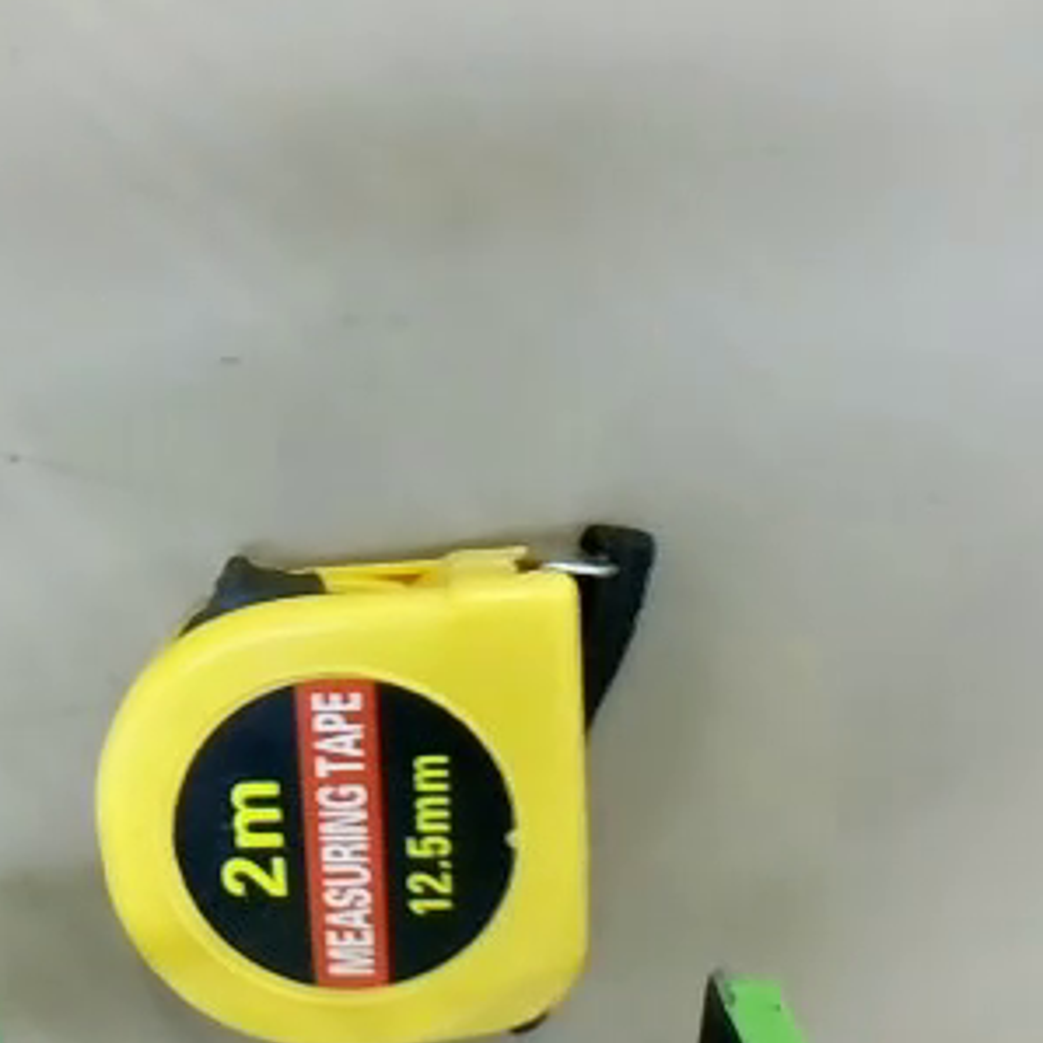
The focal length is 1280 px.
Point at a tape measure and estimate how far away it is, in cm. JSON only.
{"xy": [344, 806], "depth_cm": 14.3}
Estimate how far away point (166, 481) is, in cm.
15.6
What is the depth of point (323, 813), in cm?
14.4
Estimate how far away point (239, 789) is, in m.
0.143
